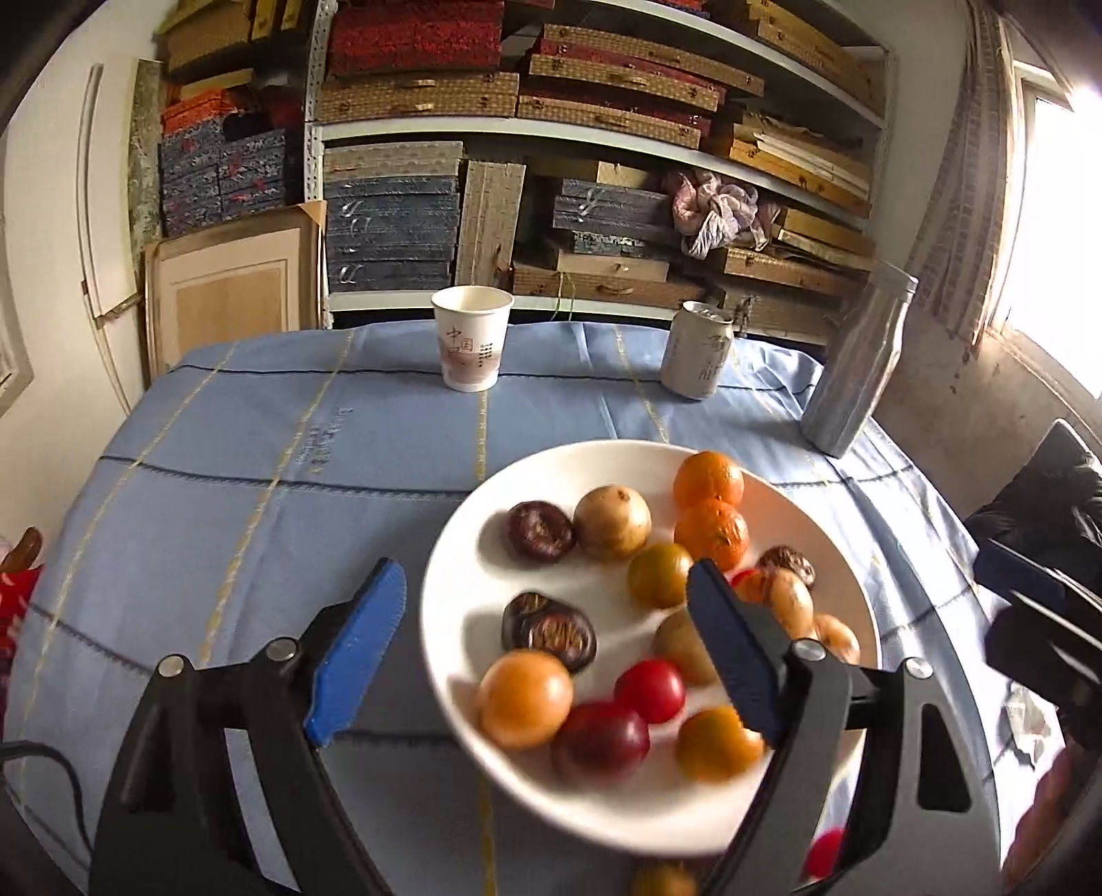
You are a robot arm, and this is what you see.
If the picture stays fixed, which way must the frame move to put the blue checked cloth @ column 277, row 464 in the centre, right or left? left
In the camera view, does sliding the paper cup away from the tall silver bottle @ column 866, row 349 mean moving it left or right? left
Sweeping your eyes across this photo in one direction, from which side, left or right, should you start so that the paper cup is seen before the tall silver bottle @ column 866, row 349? left
